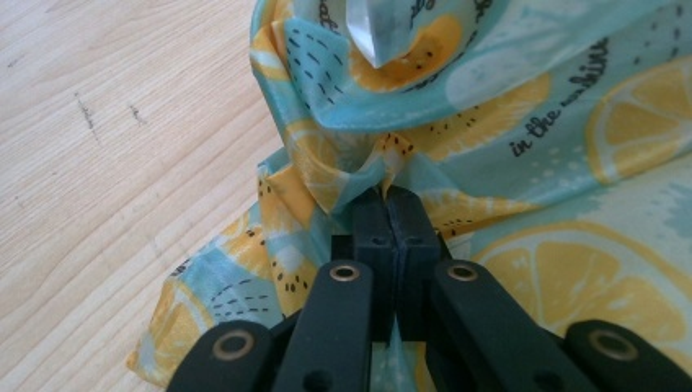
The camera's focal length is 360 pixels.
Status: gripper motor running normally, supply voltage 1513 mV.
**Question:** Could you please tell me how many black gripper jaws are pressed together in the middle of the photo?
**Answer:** Two jaws

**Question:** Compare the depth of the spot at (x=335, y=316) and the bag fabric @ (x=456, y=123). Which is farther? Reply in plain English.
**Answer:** That would be the bag fabric @ (x=456, y=123).

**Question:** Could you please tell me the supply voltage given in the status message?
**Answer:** 1513 mV

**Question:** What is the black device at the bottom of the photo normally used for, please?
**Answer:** Gripping and holding objects

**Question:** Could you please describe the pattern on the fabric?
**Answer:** It has yellow citrus slices and other fruit shapes on a light blue-green background.

